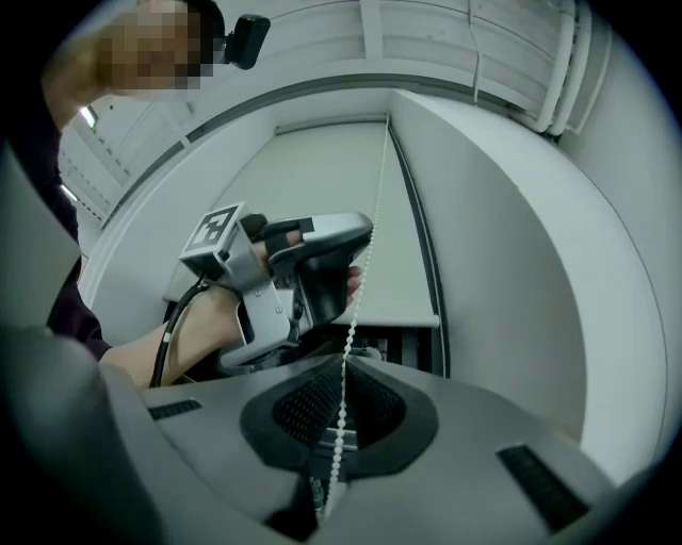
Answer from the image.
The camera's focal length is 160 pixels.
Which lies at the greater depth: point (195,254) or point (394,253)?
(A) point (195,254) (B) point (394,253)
(B)
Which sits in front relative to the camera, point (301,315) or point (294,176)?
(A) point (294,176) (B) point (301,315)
(B)
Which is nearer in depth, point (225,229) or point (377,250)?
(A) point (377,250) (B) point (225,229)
(B)
